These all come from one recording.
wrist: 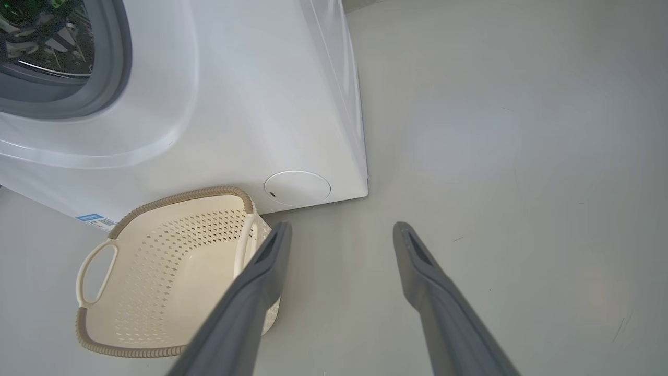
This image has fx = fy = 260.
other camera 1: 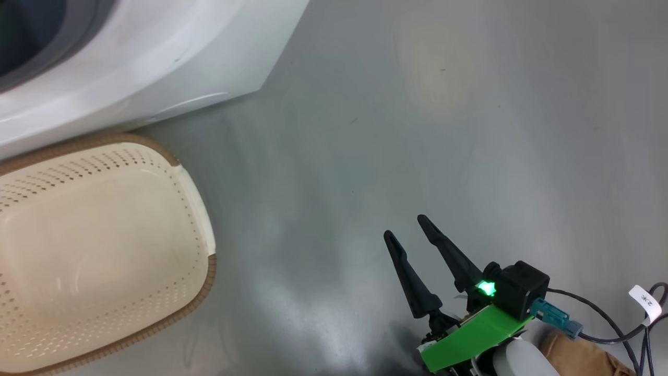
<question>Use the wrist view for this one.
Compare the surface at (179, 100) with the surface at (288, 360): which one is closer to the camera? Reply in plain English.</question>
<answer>The surface at (179, 100) is closest.</answer>
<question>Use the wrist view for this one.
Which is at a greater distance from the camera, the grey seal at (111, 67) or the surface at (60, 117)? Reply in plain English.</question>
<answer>My answer is the surface at (60, 117).</answer>
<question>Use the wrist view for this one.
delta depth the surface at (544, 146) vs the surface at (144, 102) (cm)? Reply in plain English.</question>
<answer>Estimated 11.3 centimetres.</answer>
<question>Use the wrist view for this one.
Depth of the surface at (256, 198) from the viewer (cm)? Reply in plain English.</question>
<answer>It's 43.6 centimetres away.</answer>
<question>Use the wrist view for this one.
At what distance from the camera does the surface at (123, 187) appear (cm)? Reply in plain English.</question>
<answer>I'd estimate 39.3 centimetres.</answer>
